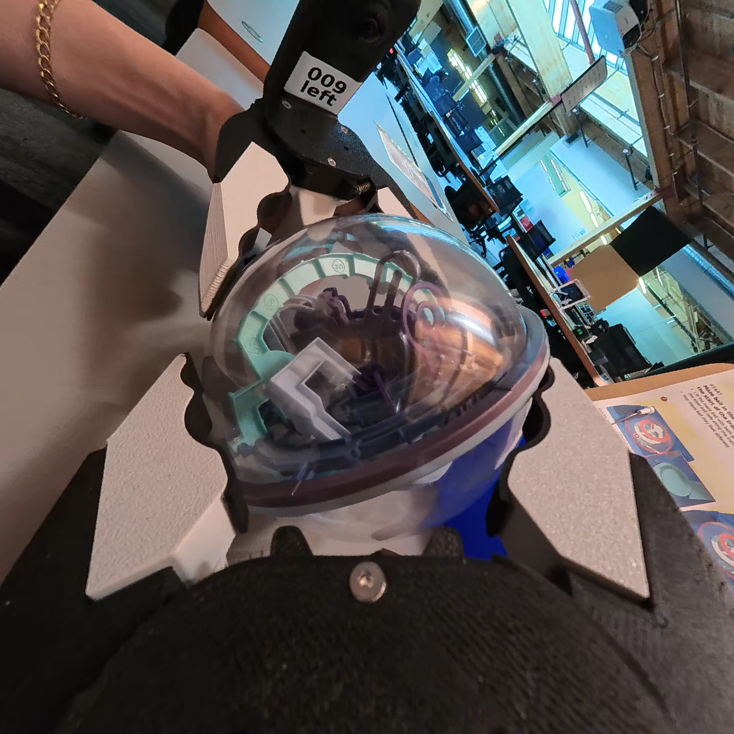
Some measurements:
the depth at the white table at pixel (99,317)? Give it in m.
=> 0.166 m
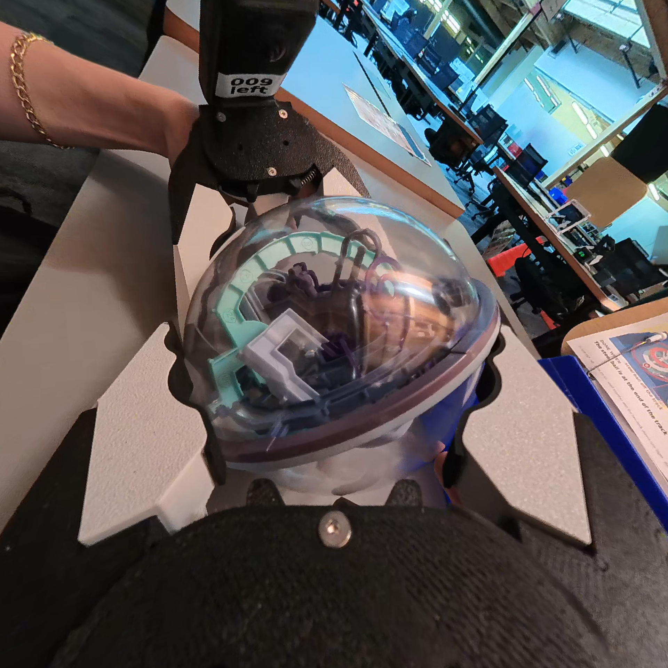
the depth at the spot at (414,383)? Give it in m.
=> 0.090 m
